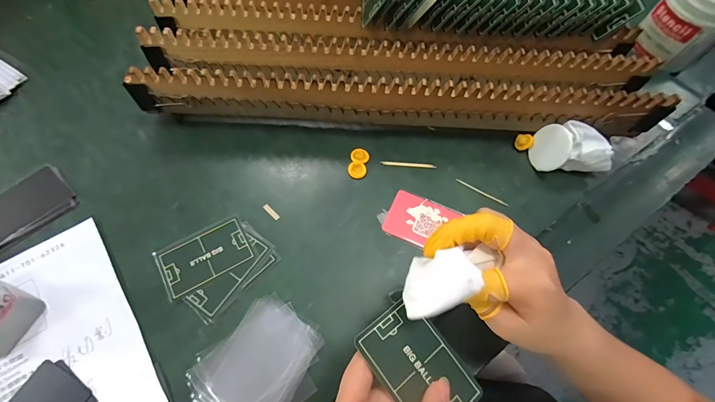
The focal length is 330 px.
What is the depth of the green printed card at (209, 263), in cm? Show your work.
Endpoints: (163, 278), (246, 238)
Real span ≈ 9.1 cm
Apparent span = √((246 − 163)² + (278 − 238)²) = 92 px
Distance = focal length × real span ÷ apparent span = 330 × 9.1 ÷ 92 = 32.6 cm
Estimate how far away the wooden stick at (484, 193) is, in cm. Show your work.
Endpoints: (455, 179), (507, 205)
Real span ≈ 6.7 cm
Apparent span = √((507 − 455)² + (205 − 179)²) = 58 px
Distance = focal length × real span ÷ apparent span = 330 × 6.7 ÷ 58 = 38.1 cm
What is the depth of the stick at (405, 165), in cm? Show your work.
Endpoints: (380, 163), (436, 166)
Real span ≈ 6.5 cm
Apparent span = √((436 − 380)² + (166 − 163)²) = 56 px
Distance = focal length × real span ÷ apparent span = 330 × 6.5 ÷ 56 = 38.3 cm
